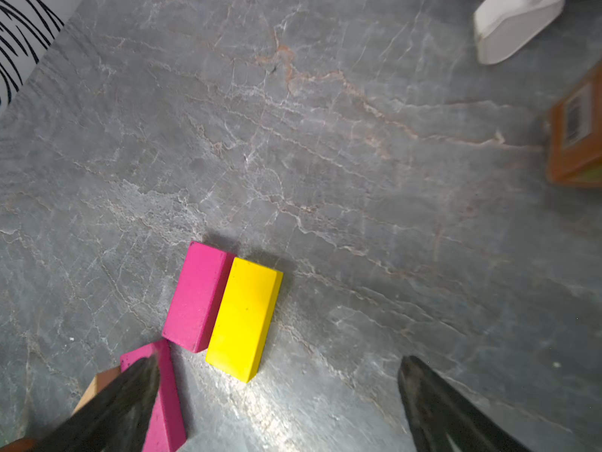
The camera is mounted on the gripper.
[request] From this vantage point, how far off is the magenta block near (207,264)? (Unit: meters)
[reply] 0.164 meters
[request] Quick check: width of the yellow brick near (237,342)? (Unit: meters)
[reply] 0.032 meters
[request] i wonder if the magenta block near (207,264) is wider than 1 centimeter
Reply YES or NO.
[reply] YES
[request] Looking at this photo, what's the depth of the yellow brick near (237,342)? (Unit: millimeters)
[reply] 148 millimeters
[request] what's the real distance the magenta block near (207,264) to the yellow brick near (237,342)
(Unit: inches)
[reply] 1.9 inches
